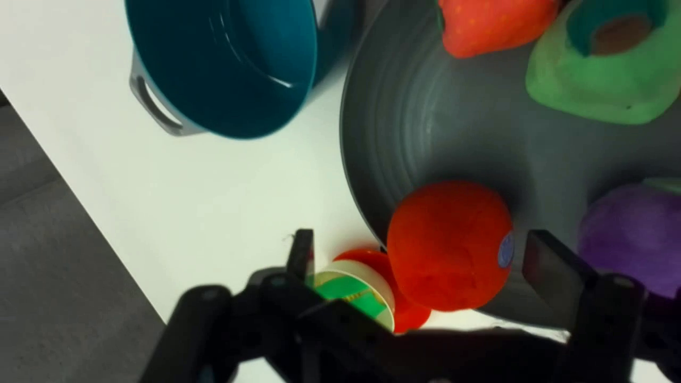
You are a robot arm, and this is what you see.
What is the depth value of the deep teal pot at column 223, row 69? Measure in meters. 0.26 meters.
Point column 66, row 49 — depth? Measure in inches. 14 inches.
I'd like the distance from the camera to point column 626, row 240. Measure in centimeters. 20 centimeters.
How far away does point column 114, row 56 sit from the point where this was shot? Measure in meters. 0.34 meters.
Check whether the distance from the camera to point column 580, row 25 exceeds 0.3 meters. No.
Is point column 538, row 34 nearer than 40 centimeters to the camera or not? Yes.
